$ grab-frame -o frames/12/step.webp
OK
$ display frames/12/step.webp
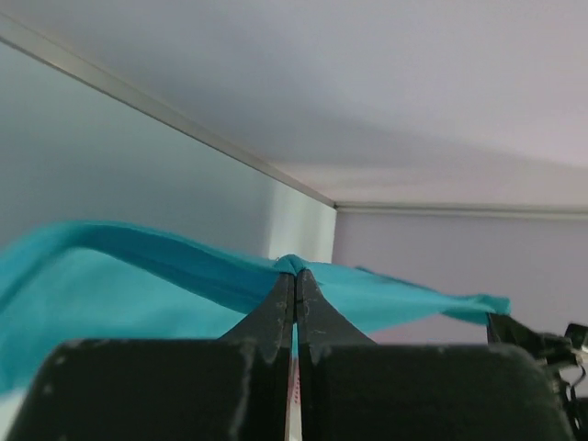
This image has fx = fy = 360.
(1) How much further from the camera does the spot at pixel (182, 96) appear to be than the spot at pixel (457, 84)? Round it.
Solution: Around 0.10 m deeper.
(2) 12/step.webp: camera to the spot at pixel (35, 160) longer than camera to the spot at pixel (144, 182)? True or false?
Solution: False.
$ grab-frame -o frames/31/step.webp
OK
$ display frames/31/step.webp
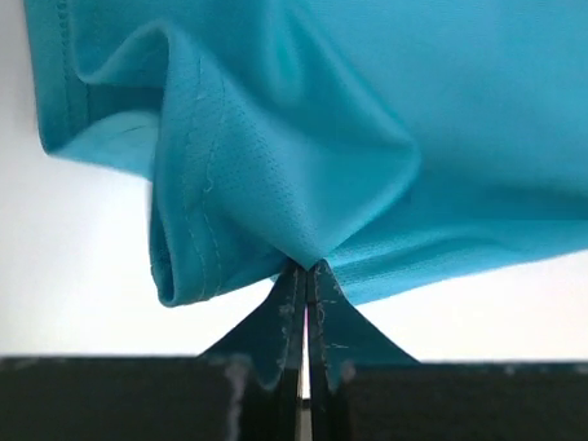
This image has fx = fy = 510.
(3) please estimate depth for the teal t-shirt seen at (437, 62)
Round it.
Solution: It's 0.22 m away.
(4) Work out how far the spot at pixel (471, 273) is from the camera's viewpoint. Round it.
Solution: 0.31 m or so.
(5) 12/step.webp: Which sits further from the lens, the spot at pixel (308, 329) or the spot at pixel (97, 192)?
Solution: That would be the spot at pixel (97, 192).
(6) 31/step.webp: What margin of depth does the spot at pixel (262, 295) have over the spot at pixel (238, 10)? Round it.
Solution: That's about 0.09 m.
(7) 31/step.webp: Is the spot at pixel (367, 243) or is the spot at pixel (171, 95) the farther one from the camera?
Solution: the spot at pixel (367, 243)
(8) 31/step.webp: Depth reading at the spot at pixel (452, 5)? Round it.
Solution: It's roughly 0.21 m from the lens.
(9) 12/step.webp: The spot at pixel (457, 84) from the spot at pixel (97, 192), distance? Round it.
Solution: 0.42 m or so.
